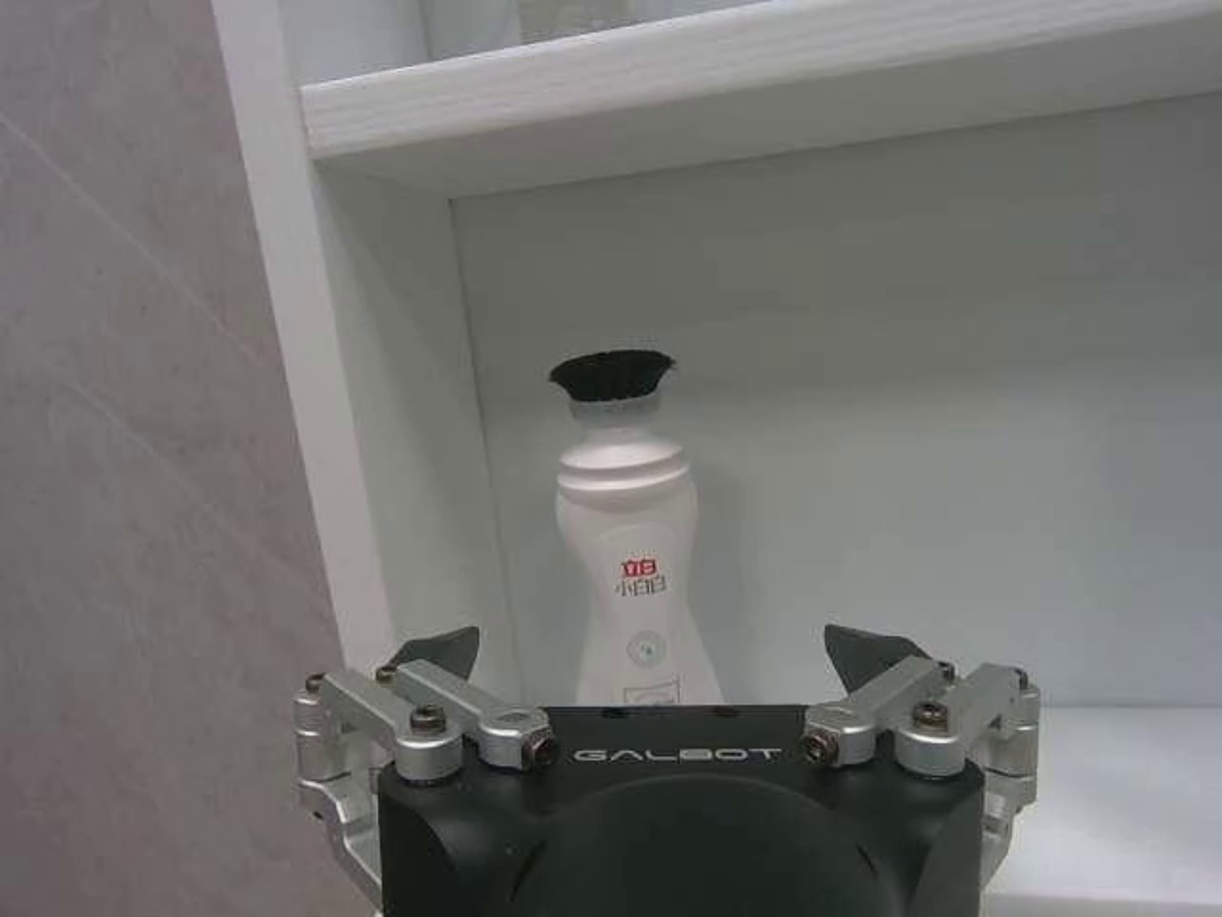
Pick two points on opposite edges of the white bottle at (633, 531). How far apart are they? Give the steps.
True size ≈ 3.8 cm
Edge pixels: (565, 539), (694, 524)
Apparent size = √((694 − 565)² + (539 − 524)²) = 130 px
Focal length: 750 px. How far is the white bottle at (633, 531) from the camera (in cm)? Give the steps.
Depth = focal length × true size ÷ apparent size = 750 × 3.8 ÷ 130 = 21.9 cm
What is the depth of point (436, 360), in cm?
24.7
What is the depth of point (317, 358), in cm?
19.0
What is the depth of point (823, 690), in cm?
29.4
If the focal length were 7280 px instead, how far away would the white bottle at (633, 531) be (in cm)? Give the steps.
Depth = focal length × true size ÷ apparent size = 7280 × 3.8 ÷ 130 = 212.8 cm
